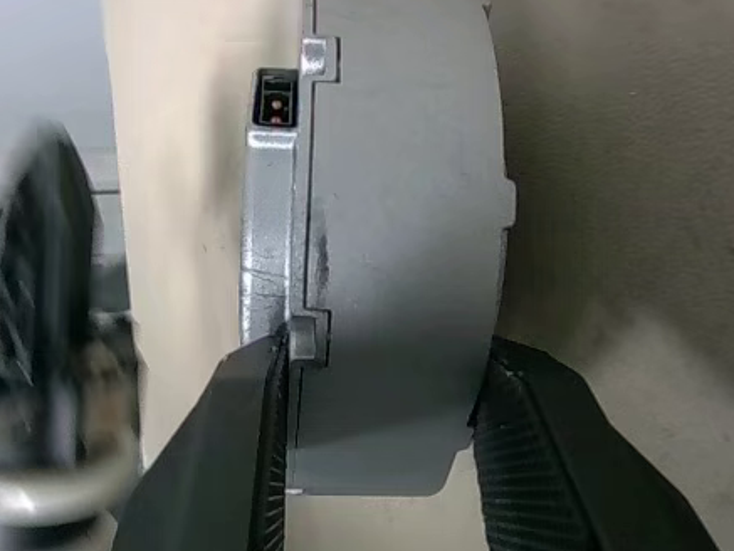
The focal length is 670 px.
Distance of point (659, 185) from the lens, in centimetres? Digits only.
10
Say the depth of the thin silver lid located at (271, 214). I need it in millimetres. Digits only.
90
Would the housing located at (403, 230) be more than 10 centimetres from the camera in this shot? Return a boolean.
False
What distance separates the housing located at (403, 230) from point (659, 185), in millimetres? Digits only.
38
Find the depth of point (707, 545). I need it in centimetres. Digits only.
6
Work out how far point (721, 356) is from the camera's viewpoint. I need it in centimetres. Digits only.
9
